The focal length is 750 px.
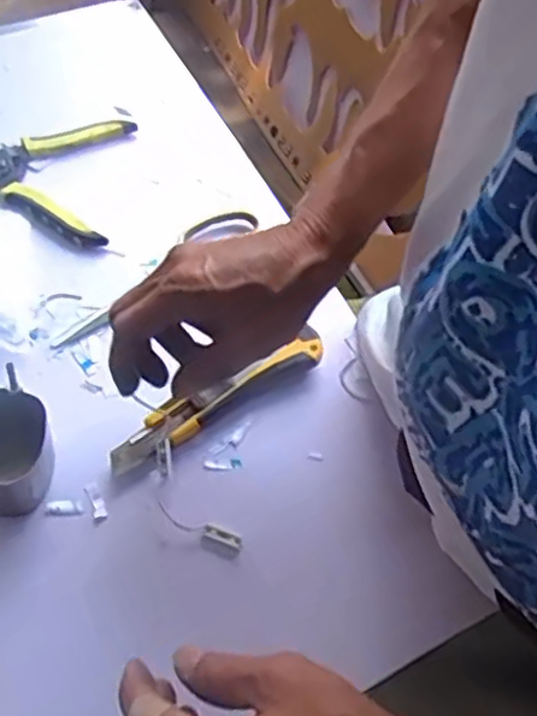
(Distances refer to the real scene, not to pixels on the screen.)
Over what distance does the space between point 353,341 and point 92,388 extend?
0.635 ft

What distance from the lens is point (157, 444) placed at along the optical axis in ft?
1.627

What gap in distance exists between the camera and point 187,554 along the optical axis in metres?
0.477

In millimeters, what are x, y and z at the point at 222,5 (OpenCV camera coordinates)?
(-117, -897, 1839)

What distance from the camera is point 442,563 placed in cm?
48.5

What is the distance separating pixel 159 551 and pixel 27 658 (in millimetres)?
96

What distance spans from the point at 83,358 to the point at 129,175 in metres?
0.188

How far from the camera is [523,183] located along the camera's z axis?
0.861 ft

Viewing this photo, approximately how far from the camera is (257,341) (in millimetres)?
417

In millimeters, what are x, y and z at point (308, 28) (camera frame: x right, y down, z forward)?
(87, -714, 1585)

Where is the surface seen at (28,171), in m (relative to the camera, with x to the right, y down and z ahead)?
(-0.207, -0.161, 0.622)

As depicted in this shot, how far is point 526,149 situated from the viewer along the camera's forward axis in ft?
0.835

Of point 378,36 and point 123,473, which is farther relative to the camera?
point 378,36

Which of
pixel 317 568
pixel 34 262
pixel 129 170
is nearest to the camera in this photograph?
pixel 317 568

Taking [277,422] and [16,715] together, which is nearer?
[16,715]

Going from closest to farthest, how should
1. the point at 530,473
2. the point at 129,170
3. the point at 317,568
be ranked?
the point at 530,473, the point at 317,568, the point at 129,170

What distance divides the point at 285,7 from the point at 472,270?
151.4 centimetres

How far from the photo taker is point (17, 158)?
24.52 inches

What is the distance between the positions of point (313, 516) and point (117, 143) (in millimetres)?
366

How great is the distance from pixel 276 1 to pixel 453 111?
4.811 ft

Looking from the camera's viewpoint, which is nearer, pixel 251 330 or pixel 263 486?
pixel 251 330

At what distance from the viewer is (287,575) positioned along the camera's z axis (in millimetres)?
483

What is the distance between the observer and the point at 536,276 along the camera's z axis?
28.0 cm
